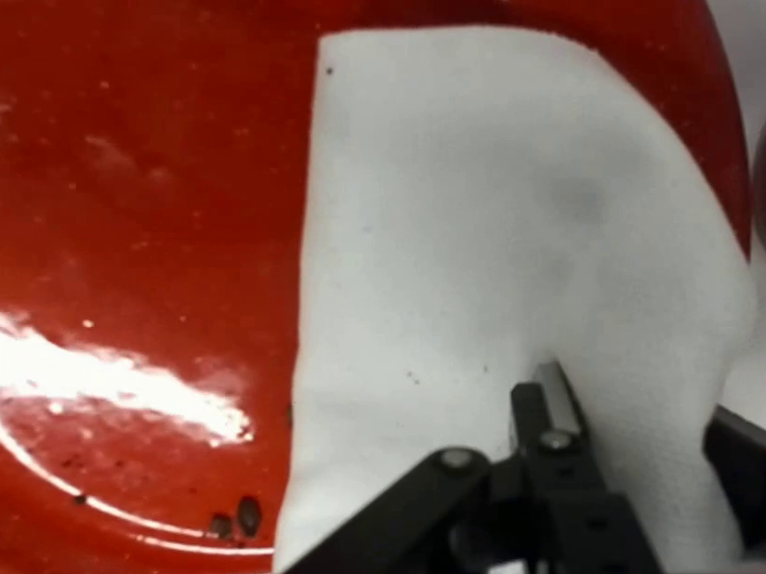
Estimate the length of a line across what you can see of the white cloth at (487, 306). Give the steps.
Physical size ≈ 10.5 cm
Edges: (300, 295), (751, 322)
Size in the image = √((751 − 300)² + (322 − 295)²) = 452 px
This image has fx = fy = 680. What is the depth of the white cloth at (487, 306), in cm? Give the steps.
Distance = focal length × physical size ÷ size in the image = 680 × 10.5 ÷ 452 = 15.8 cm
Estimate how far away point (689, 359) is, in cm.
13.9
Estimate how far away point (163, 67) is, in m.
0.160
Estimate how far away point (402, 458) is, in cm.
16.8
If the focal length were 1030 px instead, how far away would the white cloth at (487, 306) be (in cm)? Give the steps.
Distance = focal length × physical size ÷ size in the image = 1030 × 10.5 ÷ 452 = 23.9 cm
